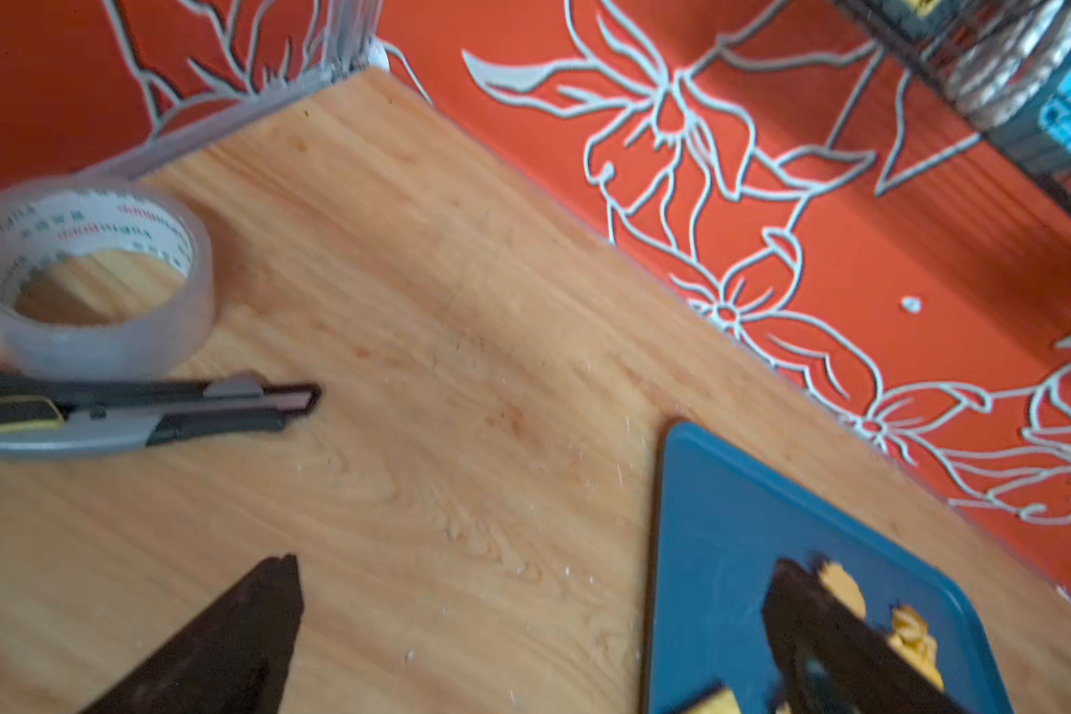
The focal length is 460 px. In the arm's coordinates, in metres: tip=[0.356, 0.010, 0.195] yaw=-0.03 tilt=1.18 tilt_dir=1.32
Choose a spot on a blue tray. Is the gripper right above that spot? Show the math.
Blue tray: pixel (736, 520)
Spot straight below the gripper: (357, 649)
Error right in the image ~ 0.278 m
Error up in the image ~ 0.089 m
Image right, in the arm's axes = (cos(yaw), sin(yaw)) = (cos(-0.03), sin(-0.03)) = (1.000, -0.030)
Image up, in the arm's axes = (-sin(yaw), cos(yaw)) = (0.030, 1.000)
Move = error right * image right + error up * image up = 0.278 * (1.000, -0.030) + 0.089 * (0.030, 1.000) = (0.281, 0.081) m
Goal = tip + move = (0.356, 0.010) + (0.281, 0.081) = (0.637, 0.091) m
Distance to move = sqrt(0.281**2 + 0.081**2) = 0.292 m
Lined up (within 0.02 m)? 0.292 >= 0.02, so no
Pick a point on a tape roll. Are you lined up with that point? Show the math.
Tape roll: pixel (44, 222)
Spot straight below the gripper: (357, 649)
Error right in the image ~ -0.195 m
Error up in the image ~ 0.159 m
Image right, in the arm's axes = (cos(yaw), sin(yaw)) = (cos(-0.03), sin(-0.03)) = (1.000, -0.030)
Image up, in the arm's axes = (-sin(yaw), cos(yaw)) = (0.030, 1.000)
Move = error right * image right + error up * image up = -0.195 * (1.000, -0.030) + 0.159 * (0.030, 1.000) = (-0.190, 0.165) m
Goal = tip + move = (0.356, 0.010) + (-0.190, 0.165) = (0.166, 0.175) m
Distance to move = sqrt((-0.190)**2 + 0.165**2) = 0.252 m
Lined up (within 0.02 m)? 0.252 >= 0.02, so no
